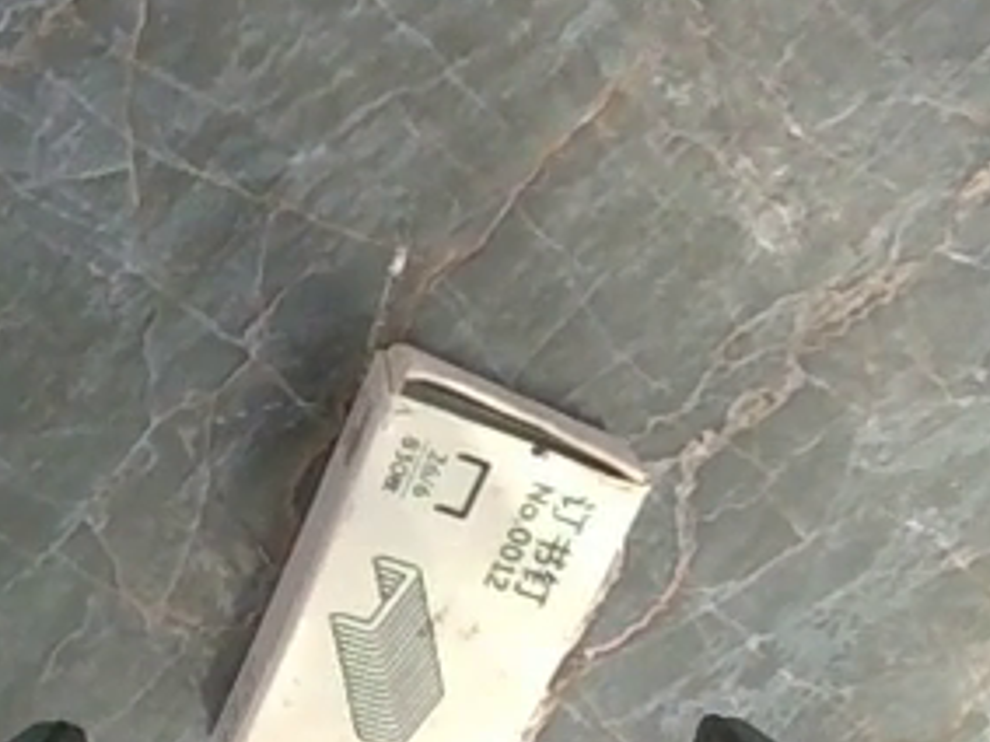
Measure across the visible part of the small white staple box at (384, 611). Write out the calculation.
Physical size ≈ 3.2 cm
Edges: (287, 570), (548, 681)
Apparent size = √((548 − 287)² + (681 − 570)²) = 284 px
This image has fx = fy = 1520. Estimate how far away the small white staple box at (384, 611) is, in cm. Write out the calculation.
Depth = focal length × physical size ÷ apparent size = 1520 × 3.2 ÷ 284 = 17.1 cm
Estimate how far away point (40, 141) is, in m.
0.153
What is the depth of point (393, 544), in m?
0.159
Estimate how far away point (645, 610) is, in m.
0.186
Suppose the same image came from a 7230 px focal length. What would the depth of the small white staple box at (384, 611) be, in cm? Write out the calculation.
Depth = focal length × physical size ÷ apparent size = 7230 × 3.2 ÷ 284 = 81.5 cm
